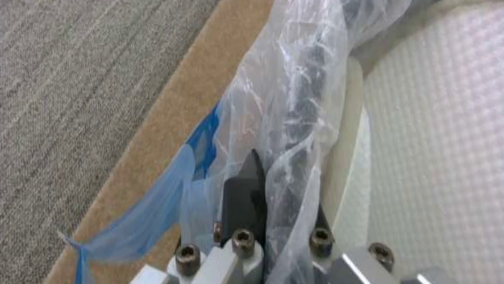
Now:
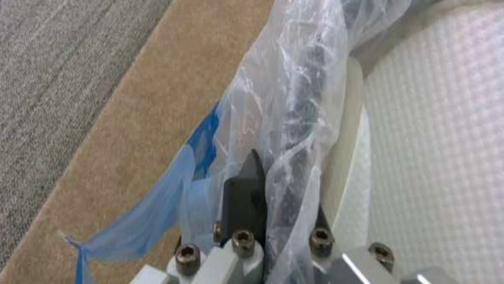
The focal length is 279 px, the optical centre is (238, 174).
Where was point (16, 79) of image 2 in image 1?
[74, 71]
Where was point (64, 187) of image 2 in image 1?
[117, 178]
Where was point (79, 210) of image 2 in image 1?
[130, 201]
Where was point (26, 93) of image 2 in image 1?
[82, 85]
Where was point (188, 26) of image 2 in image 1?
[234, 28]
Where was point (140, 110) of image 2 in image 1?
[188, 109]
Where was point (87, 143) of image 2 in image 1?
[138, 137]
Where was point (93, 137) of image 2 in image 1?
[144, 132]
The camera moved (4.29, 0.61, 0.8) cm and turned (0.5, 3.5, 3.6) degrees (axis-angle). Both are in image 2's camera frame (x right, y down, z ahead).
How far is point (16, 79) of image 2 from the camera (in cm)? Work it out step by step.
In image 1: (74, 71)
Lens distortion: small, but non-square pixels can throw off triangulation
Depth ≈ 44.3 cm
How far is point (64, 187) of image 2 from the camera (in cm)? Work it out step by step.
In image 1: (117, 178)
Lens distortion: small
Corrected for the turn = (117, 178) rotated by (-0.5, -3.5, -3.6) degrees = (97, 189)
Disparity in x = 97 - 64 = 33 px
Pixels from centre = 97 - 238 = -141 px
Depth = (focal length × move right - pixels from centre × move ahead) / disparity = (279 × 4.29 - (-141) × 0.8) / 33 = (1196.91 - (-112.8)) / 33 = 1309.71 / 33 = 39.7 cm
